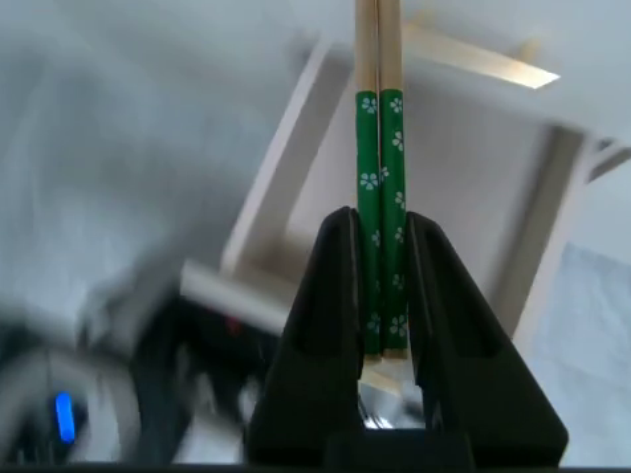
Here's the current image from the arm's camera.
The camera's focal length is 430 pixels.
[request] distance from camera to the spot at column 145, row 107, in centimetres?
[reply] 104.1 centimetres
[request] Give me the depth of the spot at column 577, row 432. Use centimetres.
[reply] 82.6 centimetres
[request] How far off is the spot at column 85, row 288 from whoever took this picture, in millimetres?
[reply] 1079 millimetres
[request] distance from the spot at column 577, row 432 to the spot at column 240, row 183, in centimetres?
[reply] 87.3 centimetres
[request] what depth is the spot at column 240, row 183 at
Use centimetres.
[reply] 98.5 centimetres
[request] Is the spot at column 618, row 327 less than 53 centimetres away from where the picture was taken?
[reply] no
